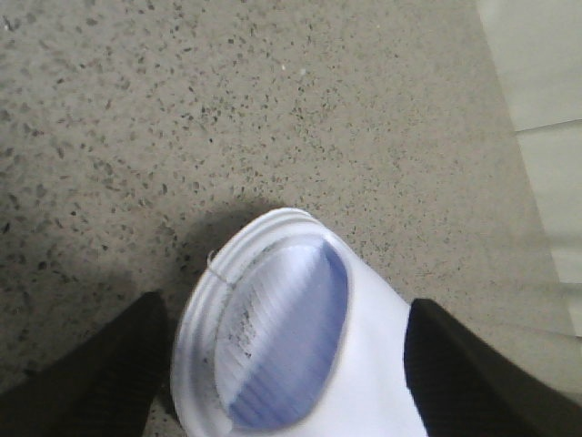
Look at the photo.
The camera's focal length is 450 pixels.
Q1. How far into the scene is the point at (294, 407), counting from the camera? Give it in cm.
A1. About 14.4cm from the camera.

Q2. Okay, how far behind the point at (351, 137) does the point at (530, 174) sit? Give it in cm.
A2. Close to 26.7cm.

Q3. How big is the depth gap between the point at (304, 77) and the point at (379, 284)? Give it in cm.
A3. It's 2.9cm deeper.

Q4. How far does the camera sit from the point at (35, 321)? Give it in cm.
A4. The depth is 12.2cm.

Q5. Estimate the true distance between the point at (351, 137) and the point at (379, 284). Give it in cm.
A5. About 9.1cm, straight-line.

Q6. Give me the depth of the point at (59, 312). Give it in cm.
A6. The camera is 12.7cm from the point at (59, 312).

Q7. Checking: how far is the point at (294, 407) from the point at (304, 77)? Give it in cm.
A7. approx 14.5cm

